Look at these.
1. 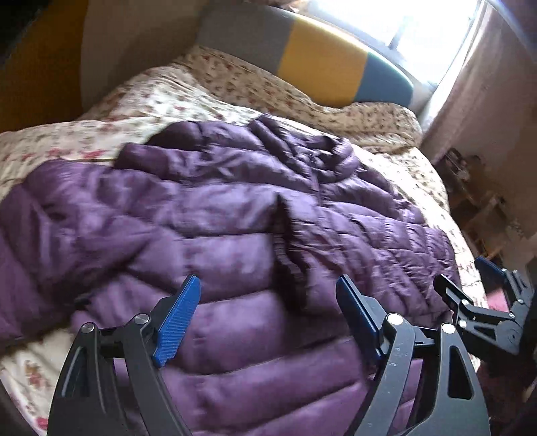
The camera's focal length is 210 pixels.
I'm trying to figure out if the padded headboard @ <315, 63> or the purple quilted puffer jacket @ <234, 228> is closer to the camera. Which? the purple quilted puffer jacket
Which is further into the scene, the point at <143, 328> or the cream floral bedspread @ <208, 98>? the cream floral bedspread @ <208, 98>
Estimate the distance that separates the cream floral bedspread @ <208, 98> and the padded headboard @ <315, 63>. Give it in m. 0.492 m
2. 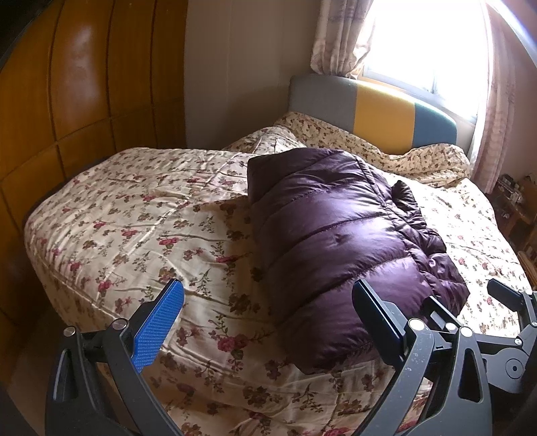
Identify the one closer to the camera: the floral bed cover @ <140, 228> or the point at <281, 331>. the point at <281, 331>
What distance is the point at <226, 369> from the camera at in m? 0.162 m
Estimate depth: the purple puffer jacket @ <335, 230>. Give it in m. 0.190 m
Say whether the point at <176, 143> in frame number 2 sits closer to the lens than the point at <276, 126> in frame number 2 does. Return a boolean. false
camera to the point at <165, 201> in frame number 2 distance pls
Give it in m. 0.386 m
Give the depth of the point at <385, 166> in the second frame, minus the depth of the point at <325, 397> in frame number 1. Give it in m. 0.839 m
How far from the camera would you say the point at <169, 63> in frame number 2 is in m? 1.077 m
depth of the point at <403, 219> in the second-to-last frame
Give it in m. 0.293 m
